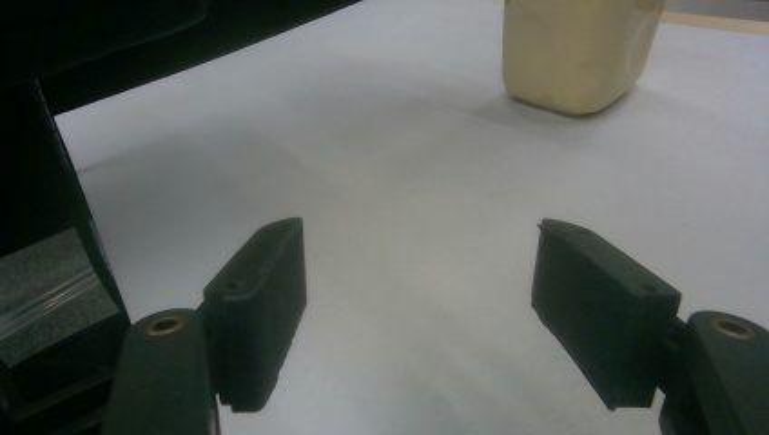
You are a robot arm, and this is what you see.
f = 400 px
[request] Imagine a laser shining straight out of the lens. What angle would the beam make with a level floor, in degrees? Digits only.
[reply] 42
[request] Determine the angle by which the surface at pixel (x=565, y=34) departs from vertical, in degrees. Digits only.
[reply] 2
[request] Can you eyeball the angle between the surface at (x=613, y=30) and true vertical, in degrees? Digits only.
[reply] 3
